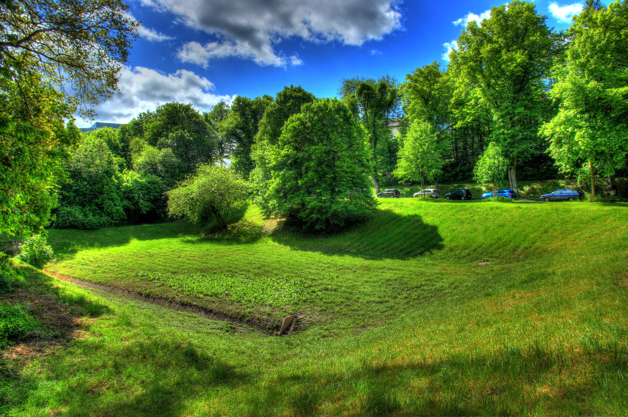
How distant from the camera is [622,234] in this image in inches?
546

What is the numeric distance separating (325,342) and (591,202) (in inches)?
1072

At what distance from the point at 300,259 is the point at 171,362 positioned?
13.4 metres

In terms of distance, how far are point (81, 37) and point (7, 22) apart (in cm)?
161

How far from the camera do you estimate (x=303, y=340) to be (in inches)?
367

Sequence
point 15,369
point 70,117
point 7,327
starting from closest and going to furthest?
point 15,369, point 7,327, point 70,117

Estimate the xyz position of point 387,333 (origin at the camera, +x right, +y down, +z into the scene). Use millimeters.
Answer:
(2515, 4286, 8359)

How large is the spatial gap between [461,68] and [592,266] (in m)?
34.7

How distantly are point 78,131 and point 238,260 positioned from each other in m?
12.8

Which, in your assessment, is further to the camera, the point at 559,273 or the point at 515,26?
the point at 515,26

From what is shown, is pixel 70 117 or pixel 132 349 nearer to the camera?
pixel 132 349

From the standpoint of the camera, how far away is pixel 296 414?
3660mm

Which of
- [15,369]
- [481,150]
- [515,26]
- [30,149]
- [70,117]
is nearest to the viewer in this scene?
[15,369]

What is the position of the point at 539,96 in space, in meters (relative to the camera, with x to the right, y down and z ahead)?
(30.22, -15.07, 32.78)

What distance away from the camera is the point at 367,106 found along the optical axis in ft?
143

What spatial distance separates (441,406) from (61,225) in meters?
41.6

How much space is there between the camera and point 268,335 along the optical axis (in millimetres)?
10055

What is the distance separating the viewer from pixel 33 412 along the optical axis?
13.2ft

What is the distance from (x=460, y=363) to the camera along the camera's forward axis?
14.2ft

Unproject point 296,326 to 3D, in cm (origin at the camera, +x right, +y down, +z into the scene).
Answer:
(-77, 512, 1061)

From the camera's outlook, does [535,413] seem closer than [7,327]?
Yes

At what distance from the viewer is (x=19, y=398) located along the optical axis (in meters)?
4.33

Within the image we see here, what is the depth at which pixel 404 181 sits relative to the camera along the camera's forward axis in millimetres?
48094
